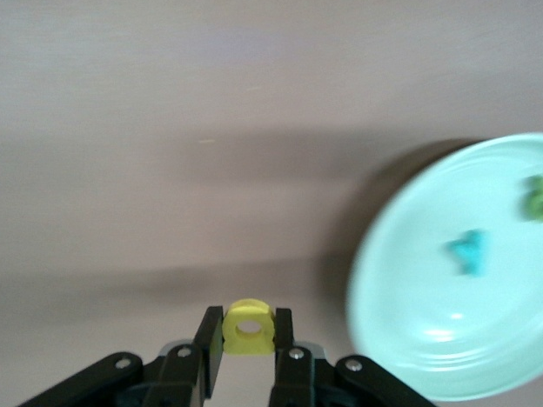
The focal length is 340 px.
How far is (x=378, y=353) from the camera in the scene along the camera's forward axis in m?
0.236

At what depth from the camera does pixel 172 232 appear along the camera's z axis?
0.208 meters

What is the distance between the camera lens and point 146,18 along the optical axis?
173mm

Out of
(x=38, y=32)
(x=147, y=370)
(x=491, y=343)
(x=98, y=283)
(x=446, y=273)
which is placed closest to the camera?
(x=147, y=370)

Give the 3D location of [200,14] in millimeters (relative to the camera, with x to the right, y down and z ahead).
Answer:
(-37, -99, 176)

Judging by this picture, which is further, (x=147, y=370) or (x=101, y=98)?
(x=101, y=98)

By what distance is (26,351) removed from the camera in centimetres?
21.7

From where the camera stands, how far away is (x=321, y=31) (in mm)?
186

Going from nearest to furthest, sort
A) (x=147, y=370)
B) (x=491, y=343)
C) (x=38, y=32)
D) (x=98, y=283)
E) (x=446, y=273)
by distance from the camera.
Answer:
(x=147, y=370), (x=38, y=32), (x=98, y=283), (x=446, y=273), (x=491, y=343)

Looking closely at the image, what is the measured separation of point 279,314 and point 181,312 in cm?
10.2

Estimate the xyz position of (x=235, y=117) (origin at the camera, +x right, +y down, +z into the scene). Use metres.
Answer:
(-0.021, -0.049, 0.193)

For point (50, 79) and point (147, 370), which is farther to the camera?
point (50, 79)

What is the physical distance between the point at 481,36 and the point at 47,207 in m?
0.274

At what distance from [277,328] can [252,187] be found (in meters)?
0.093

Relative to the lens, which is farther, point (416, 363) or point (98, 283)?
point (416, 363)

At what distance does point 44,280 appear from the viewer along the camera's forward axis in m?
0.205

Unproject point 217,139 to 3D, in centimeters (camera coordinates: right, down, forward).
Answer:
(-3.1, -3.7, 19.5)

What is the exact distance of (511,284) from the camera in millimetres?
253

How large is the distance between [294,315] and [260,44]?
17.6cm

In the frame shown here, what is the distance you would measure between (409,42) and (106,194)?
197 millimetres

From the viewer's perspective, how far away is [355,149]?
0.683 ft

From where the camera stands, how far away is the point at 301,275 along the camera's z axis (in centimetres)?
22.9

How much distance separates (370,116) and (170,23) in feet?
0.405
